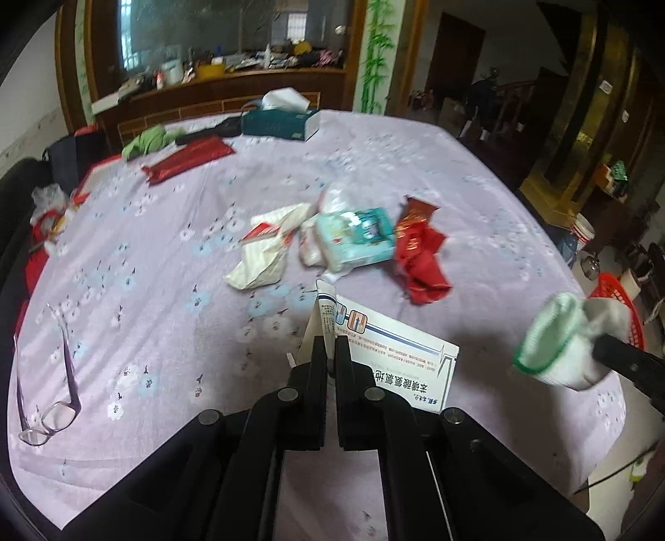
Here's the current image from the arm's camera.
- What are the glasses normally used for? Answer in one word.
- Seeing
- I'm trying to tell which is farther from the camera, the green cloth at pixel (148,141) or the cream wrapper at pixel (266,253). Format: JSON
- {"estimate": "green cloth"}
- How far from the camera would you say the teal tissue box at pixel (283,120) is in centimetres? Format: JSON
- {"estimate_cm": 42.8}
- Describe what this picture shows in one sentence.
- A black gripper reaches over a cluttered table with a pale floral cloth, with wrappers, packets and boxes scattered on it and a second dark gripper holding a white and green cloth at the right.
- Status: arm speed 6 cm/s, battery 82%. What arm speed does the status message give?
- 6 cm/s
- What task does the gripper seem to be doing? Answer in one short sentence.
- It seems to be picking up a white box from the table.
